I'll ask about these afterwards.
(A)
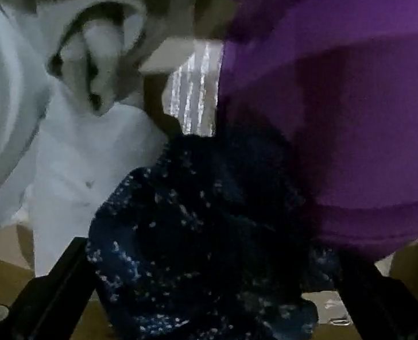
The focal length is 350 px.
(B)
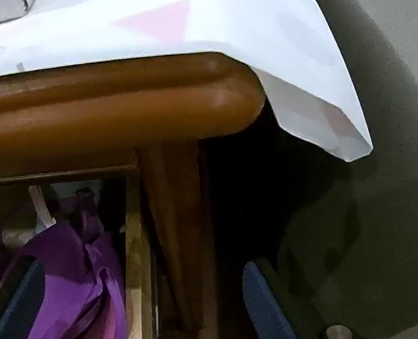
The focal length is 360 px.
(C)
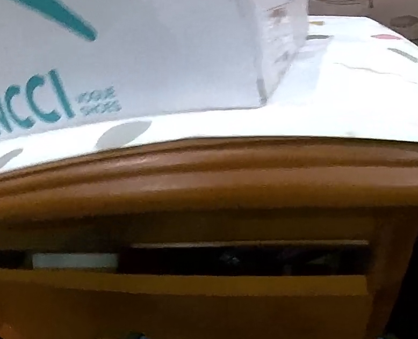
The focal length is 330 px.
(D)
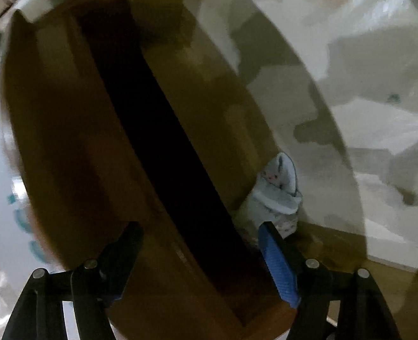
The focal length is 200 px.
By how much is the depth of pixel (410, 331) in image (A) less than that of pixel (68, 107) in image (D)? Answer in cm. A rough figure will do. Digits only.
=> 5
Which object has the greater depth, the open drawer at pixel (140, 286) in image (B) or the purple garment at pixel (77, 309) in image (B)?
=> open drawer
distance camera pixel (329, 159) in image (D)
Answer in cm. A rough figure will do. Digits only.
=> 11
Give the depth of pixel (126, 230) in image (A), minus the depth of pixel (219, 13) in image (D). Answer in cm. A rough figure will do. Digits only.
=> -3
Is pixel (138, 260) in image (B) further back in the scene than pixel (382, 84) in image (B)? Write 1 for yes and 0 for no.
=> 1
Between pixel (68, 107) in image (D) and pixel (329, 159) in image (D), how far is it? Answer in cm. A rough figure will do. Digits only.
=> 18
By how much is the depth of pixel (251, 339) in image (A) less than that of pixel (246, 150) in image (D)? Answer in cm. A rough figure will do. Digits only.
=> 9
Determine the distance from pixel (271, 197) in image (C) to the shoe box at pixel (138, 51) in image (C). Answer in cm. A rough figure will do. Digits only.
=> 10
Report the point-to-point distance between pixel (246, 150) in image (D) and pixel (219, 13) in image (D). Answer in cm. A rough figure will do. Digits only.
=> 13
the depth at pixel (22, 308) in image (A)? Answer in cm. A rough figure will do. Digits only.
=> 7
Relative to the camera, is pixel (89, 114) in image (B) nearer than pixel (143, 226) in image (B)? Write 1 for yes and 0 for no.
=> 1
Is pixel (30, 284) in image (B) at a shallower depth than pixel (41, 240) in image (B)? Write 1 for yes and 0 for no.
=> 1
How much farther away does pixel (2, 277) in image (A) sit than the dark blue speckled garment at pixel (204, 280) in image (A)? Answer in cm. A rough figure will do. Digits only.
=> 7
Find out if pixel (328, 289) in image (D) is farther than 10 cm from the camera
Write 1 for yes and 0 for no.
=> 0
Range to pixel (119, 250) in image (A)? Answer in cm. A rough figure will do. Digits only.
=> 9
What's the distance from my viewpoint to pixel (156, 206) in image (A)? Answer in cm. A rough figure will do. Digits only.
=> 9
